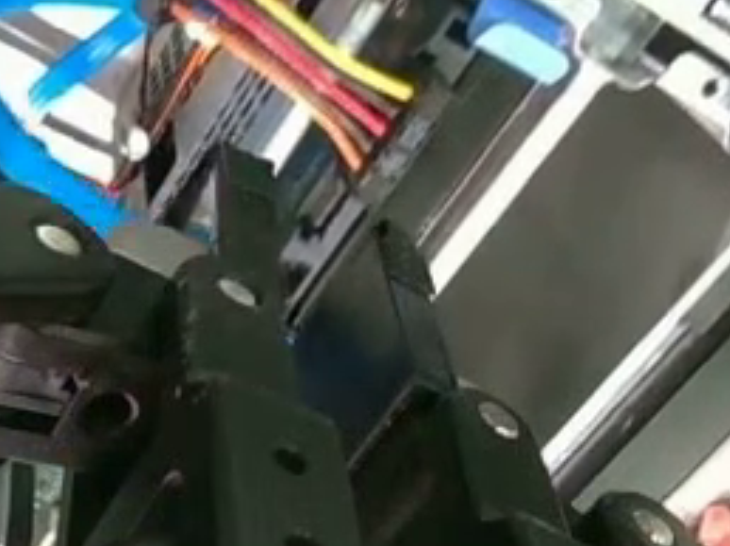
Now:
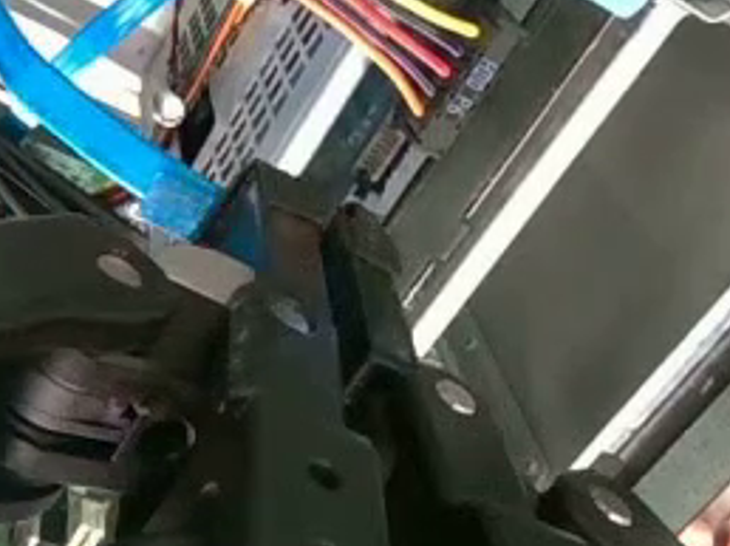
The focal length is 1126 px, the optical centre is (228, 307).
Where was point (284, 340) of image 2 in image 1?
moved
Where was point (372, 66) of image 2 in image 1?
[313, 122]
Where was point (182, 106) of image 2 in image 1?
[147, 139]
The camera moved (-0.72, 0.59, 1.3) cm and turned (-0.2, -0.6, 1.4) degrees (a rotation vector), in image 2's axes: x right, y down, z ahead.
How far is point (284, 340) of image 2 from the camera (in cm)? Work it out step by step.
In image 1: it moved, so can't triangulate
Depth by eye ~ 11.9 cm
